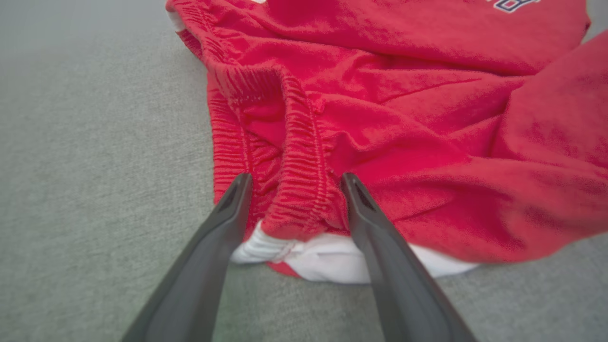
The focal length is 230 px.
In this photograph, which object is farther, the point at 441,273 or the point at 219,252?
the point at 441,273

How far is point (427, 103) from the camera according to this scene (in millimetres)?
112

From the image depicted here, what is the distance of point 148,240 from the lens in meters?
0.11

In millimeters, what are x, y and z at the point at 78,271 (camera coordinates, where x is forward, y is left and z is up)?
(99, 100, -48)

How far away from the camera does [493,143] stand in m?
0.10

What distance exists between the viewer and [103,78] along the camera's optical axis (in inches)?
7.25

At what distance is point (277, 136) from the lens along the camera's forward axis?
0.12 metres

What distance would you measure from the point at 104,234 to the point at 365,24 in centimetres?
16.9

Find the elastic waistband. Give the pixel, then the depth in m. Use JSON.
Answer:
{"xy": [304, 156], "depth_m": 0.098}

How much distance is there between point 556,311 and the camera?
0.09 metres

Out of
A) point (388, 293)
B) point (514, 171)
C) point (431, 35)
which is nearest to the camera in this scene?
point (388, 293)

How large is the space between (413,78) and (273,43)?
0.277 feet

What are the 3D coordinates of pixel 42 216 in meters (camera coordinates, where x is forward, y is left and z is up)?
(0.114, 0.135, -0.027)

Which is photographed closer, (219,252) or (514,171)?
(219,252)

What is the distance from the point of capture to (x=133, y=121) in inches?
5.86

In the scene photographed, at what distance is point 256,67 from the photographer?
0.11m

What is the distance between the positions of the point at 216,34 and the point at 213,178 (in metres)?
0.10

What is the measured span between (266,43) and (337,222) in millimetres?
116
